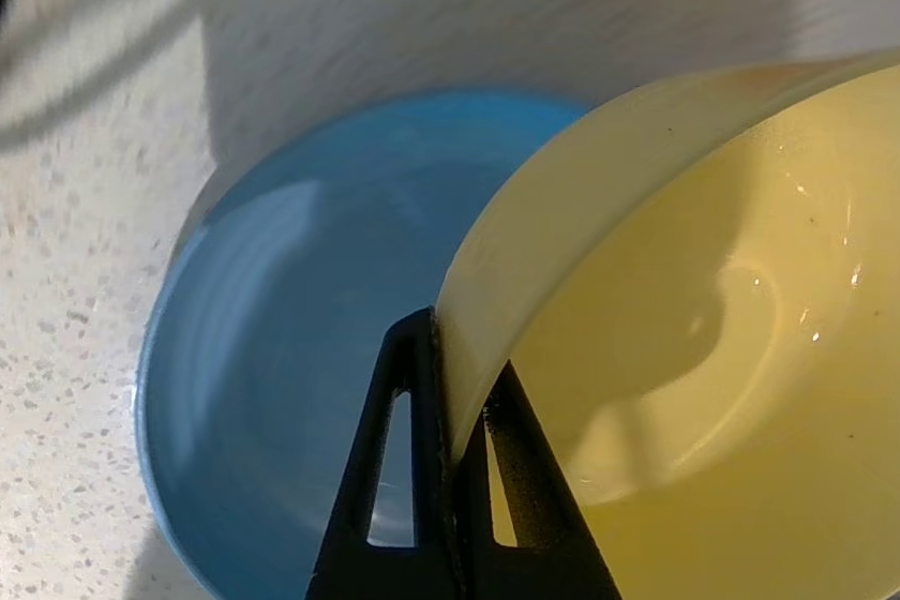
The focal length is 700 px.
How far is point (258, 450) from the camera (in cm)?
24.2
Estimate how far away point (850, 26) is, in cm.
24.0
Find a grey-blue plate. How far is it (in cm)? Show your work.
Position in the image: (281, 350)
Edges: (176, 552), (432, 92)
Size in the image = √((432 − 176)² + (552 − 92)²) = 526 px
Physical size ≈ 16.7 cm
Depth = focal length × physical size / size in the image = 700 × 16.7 / 526 = 22.2 cm
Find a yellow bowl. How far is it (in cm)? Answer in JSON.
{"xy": [751, 380], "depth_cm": 16.1}
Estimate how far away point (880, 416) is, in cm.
14.7
